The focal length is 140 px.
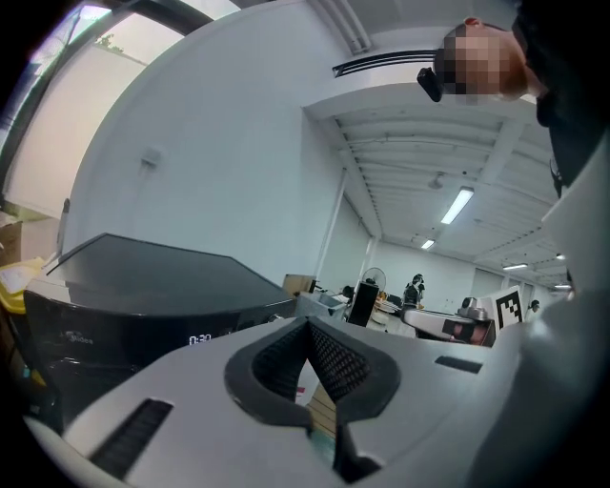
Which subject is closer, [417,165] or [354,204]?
[417,165]

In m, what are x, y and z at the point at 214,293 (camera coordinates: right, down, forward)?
(-0.205, 0.108, 0.294)

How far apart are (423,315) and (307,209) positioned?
154.1cm

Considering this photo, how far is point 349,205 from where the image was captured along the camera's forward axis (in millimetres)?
3034

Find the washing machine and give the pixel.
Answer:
(144, 281)

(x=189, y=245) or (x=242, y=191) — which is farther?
(x=242, y=191)

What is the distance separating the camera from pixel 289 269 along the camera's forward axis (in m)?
1.580

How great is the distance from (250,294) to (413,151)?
7.750ft

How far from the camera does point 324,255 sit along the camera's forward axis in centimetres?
209.6

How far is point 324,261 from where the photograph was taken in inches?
104.47

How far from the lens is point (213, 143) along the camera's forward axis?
2.291 ft

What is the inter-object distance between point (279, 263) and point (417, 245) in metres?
5.636

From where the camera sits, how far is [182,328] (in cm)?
16.5

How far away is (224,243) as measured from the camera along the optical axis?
94.5cm

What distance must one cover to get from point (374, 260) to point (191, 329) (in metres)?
6.102

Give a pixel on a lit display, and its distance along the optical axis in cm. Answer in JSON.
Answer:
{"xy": [201, 337], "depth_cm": 19.0}

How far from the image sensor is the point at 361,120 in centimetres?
133.2

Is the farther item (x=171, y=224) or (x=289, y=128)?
(x=289, y=128)

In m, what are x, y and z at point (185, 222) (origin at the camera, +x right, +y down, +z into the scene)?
(-0.705, -0.142, 0.710)
